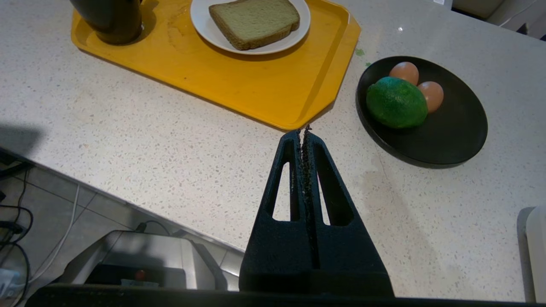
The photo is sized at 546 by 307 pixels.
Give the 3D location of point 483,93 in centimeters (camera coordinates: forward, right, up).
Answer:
(45.8, 35.9, 10.3)

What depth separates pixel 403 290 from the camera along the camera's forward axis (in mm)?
307

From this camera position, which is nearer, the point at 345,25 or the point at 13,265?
the point at 345,25

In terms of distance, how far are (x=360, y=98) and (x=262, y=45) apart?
17.5 cm

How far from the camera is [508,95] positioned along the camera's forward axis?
46.0cm

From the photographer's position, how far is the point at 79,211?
1.096 metres

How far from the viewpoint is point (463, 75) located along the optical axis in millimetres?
472

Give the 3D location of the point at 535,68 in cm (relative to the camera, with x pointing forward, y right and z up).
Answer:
(49.7, 48.5, 15.7)

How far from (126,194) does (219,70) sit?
22.1cm

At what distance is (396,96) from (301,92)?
0.134m

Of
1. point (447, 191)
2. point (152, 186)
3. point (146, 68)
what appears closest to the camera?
point (152, 186)

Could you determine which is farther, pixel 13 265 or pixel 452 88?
pixel 13 265

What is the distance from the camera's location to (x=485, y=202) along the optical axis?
14.40 inches

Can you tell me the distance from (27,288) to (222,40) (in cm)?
117.0

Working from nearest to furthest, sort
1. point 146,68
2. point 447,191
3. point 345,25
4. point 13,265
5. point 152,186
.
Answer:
1. point 152,186
2. point 447,191
3. point 146,68
4. point 345,25
5. point 13,265

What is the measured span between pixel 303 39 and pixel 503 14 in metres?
1.858

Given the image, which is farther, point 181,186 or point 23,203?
point 23,203

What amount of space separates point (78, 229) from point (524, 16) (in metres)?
2.346

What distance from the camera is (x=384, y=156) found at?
1.257 feet

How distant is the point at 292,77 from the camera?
1.406 ft

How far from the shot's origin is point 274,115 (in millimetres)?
393

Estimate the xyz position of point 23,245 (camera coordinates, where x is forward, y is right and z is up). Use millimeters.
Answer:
(1031, -950, -351)

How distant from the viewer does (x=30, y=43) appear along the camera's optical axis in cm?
40.9
